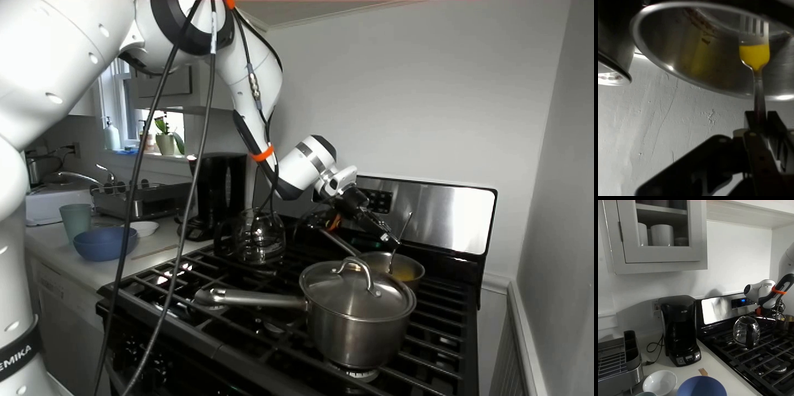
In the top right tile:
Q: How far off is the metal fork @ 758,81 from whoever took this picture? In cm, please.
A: 17.0 cm.
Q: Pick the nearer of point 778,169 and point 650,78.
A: Point 778,169.
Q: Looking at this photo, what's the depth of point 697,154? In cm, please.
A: 10.7 cm.
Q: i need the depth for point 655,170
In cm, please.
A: 43.7 cm.
